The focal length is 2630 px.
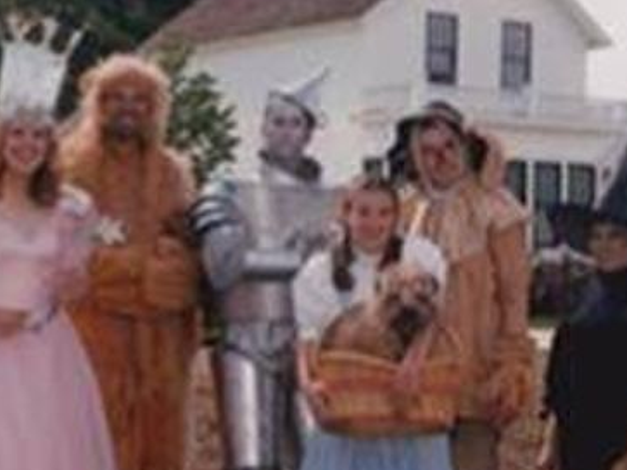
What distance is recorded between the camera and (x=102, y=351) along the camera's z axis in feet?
17.1

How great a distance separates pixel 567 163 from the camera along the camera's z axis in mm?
5226

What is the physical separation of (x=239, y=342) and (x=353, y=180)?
0.40 m

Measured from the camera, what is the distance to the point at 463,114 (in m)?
5.22

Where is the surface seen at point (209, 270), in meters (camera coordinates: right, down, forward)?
(-0.20, 0.07, 5.18)

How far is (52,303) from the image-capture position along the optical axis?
203 inches

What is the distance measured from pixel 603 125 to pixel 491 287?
0.43 metres

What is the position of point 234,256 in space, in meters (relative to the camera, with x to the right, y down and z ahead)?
(-0.16, 0.04, 5.16)

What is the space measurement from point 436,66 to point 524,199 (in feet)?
1.10

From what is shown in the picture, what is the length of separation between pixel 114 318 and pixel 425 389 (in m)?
0.63

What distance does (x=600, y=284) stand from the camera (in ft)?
17.3

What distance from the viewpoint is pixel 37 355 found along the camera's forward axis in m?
5.17

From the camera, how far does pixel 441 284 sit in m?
5.12

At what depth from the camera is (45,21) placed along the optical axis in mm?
5237

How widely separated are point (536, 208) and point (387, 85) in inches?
15.3

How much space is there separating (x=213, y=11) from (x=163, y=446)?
874 millimetres

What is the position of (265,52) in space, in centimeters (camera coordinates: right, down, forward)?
(-10, -36, 521)

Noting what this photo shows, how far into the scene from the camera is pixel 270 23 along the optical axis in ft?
17.2
